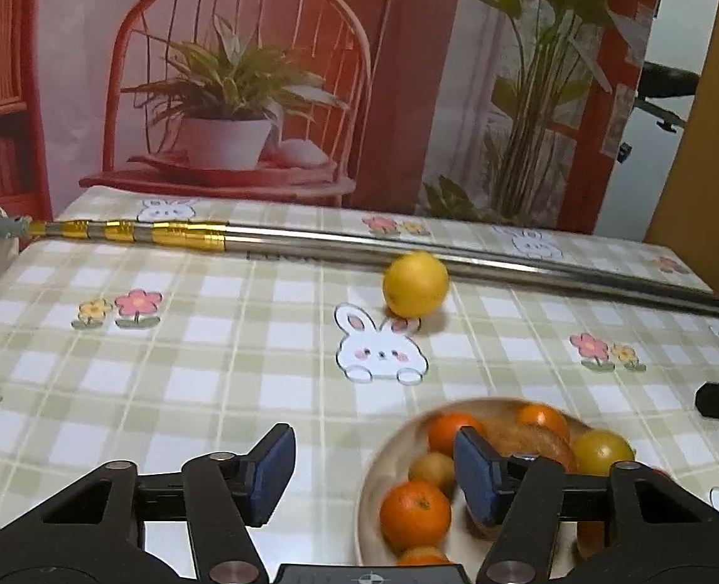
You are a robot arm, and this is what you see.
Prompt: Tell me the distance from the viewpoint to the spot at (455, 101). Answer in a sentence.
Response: From the lens, the spot at (455, 101) is about 718 millimeters away.

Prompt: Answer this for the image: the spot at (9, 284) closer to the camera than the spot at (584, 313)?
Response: Yes

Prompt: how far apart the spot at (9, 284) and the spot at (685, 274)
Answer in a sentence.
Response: The direct distance between the spot at (9, 284) and the spot at (685, 274) works out to 875 millimeters.

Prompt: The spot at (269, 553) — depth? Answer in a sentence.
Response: The camera sees the spot at (269, 553) at a depth of 214 millimeters.

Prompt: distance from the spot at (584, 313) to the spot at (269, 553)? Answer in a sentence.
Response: The distance from the spot at (584, 313) to the spot at (269, 553) is 394 millimeters.

